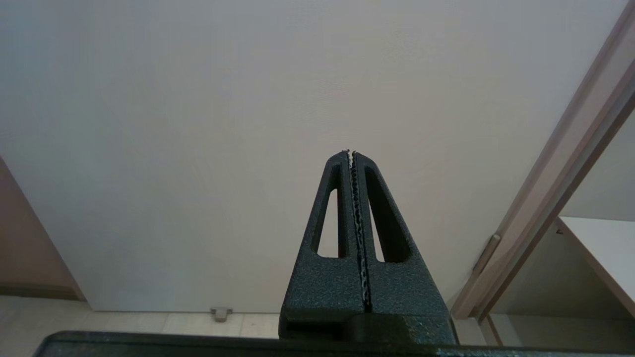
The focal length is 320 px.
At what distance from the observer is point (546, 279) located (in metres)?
0.68

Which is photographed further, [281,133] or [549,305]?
[549,305]

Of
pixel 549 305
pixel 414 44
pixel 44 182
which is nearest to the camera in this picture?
pixel 414 44

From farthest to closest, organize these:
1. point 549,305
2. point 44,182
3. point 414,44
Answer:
point 549,305, point 44,182, point 414,44

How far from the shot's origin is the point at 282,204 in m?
0.59

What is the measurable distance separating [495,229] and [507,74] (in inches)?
12.63

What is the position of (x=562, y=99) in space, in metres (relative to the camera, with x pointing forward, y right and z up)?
(0.471, 0.362, 0.121)

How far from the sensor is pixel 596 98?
45.6 centimetres

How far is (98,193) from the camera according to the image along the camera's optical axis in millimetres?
568

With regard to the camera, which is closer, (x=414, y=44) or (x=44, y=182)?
(x=414, y=44)

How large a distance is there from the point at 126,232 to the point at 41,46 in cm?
34.6

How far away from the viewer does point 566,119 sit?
1.594ft

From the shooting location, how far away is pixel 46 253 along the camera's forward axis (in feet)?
2.43

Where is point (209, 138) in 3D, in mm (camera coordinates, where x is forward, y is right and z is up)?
(506, -173, 67)

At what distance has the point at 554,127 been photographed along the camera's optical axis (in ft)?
1.64

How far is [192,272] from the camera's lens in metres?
0.70

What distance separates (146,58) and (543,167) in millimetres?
636

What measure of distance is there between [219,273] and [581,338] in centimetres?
84.7

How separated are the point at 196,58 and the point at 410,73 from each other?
0.30 meters

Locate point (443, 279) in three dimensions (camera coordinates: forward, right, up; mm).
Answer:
(735, 286, -230)

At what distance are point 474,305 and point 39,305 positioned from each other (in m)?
1.09

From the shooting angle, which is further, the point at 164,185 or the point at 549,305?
the point at 549,305

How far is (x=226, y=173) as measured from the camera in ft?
1.79
